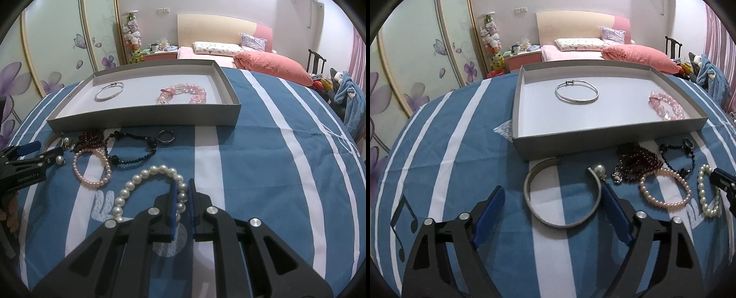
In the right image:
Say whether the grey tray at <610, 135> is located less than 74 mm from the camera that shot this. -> No.
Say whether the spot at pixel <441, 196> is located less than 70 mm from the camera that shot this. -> No.
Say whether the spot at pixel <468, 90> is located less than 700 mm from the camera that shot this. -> Yes.
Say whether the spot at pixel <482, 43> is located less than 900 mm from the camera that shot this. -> No.
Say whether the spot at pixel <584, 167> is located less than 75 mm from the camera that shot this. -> No.
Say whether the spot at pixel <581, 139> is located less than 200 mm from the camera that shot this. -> Yes.
